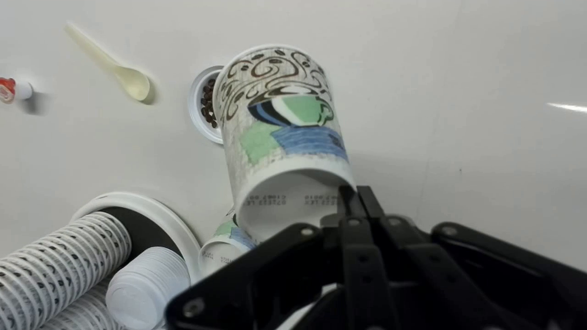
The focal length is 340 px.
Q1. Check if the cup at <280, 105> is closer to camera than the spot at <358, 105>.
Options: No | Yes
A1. Yes

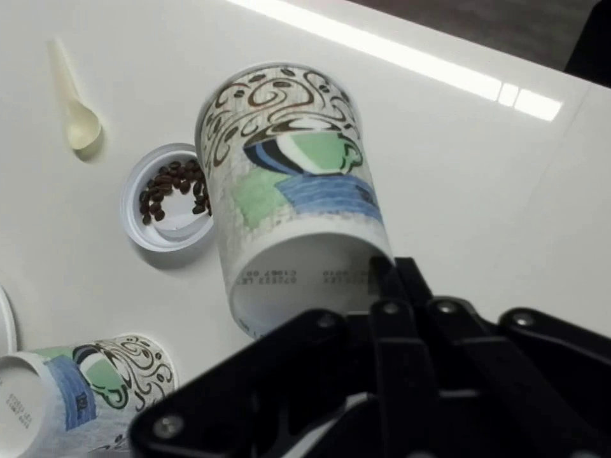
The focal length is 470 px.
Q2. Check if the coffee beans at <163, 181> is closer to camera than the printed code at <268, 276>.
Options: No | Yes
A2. No

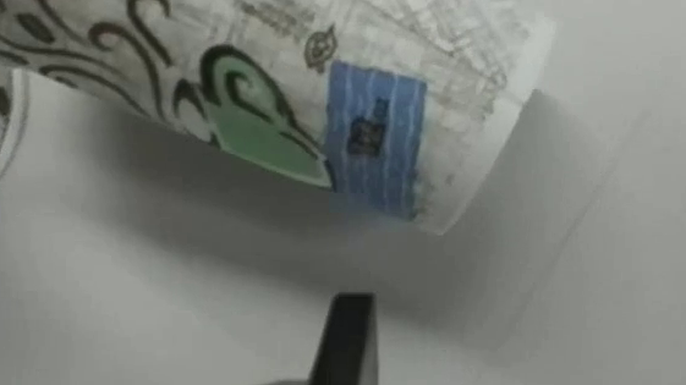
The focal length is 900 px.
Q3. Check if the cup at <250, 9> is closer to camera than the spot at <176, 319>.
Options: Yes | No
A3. Yes

